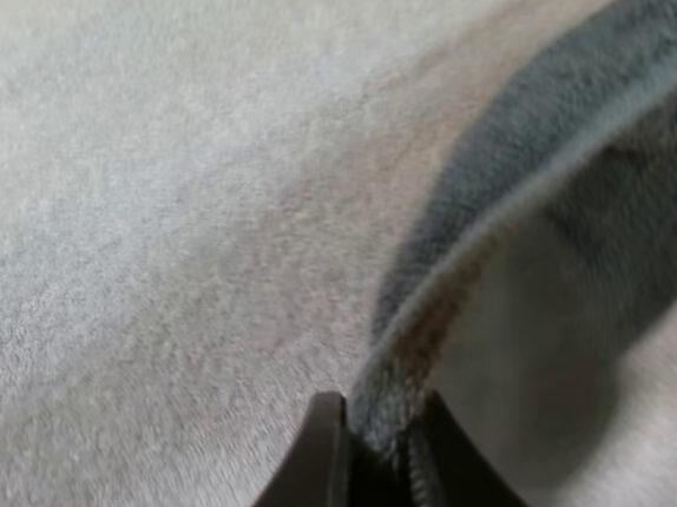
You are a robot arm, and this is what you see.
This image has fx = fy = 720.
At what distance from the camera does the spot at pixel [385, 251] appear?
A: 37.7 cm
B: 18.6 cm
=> A
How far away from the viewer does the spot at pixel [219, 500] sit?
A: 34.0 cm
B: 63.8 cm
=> A
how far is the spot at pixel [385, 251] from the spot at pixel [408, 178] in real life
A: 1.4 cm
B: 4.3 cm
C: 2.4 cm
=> B
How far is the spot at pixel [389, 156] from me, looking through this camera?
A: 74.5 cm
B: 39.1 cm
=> B
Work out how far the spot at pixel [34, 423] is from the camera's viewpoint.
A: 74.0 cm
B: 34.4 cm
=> B
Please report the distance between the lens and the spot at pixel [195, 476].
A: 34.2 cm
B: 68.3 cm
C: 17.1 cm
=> A
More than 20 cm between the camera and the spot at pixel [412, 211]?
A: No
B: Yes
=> B
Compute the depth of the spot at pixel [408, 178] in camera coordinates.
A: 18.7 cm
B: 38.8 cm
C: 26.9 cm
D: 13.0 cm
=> B
